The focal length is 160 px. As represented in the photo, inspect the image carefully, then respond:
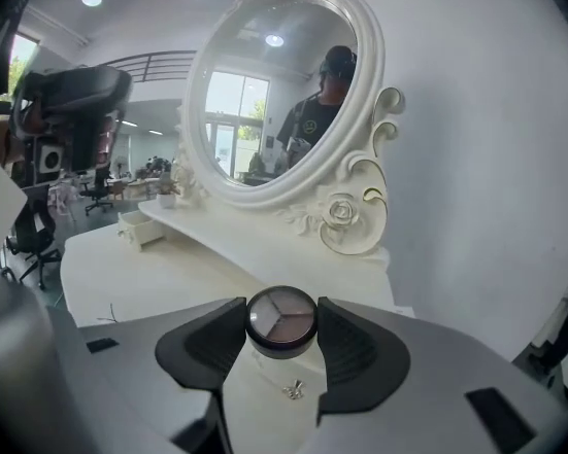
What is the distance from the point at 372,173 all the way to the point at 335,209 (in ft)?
0.281

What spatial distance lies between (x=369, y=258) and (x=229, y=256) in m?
0.253

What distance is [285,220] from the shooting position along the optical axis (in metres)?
0.325

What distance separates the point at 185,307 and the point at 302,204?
0.945 feet

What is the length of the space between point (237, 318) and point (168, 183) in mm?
486

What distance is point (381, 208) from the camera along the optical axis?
23.2 centimetres

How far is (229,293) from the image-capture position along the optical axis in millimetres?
286

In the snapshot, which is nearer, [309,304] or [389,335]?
[389,335]

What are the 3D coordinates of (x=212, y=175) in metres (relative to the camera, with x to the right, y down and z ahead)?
(-0.187, -0.134, 0.376)

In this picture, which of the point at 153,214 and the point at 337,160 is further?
the point at 153,214

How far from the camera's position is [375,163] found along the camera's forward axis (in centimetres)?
21.0

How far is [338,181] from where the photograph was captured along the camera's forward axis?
0.252 metres

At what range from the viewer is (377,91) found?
16.5 centimetres

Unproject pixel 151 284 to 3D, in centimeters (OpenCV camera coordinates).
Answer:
(-27.1, 11.9, 25.4)

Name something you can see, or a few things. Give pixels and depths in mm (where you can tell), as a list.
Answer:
- drawer (142,227)
- round eyeshadow compact (280,315): 97 mm
- mirror (267,91)

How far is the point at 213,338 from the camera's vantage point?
7.0cm

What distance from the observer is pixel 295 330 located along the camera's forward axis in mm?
92

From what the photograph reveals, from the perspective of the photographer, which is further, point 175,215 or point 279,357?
point 175,215
